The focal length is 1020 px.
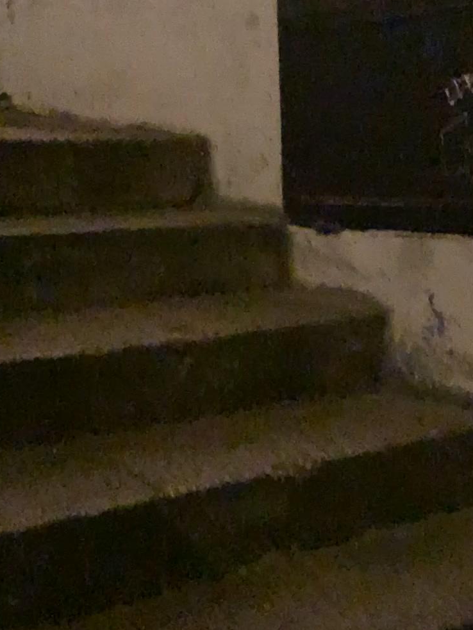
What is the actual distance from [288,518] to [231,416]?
28 cm

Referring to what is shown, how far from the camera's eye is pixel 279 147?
2258 mm

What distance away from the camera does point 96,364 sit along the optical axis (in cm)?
177

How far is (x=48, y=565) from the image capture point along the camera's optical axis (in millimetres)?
1429

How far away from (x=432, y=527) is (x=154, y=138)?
1.14 metres

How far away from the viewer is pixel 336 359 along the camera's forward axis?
2.06 meters

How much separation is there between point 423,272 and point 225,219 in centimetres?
48

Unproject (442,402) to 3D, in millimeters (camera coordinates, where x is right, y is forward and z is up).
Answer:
(399, 1964, -170)

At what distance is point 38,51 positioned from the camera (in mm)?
3081

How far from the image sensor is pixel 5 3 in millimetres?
3216

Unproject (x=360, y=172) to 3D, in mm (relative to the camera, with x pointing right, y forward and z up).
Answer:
(251, 2062, 289)

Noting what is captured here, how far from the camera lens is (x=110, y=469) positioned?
63.2 inches

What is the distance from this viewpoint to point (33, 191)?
2247mm

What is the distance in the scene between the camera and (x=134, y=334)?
6.05 feet

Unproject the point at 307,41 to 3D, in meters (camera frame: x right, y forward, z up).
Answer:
(0.15, 2.15, 0.57)
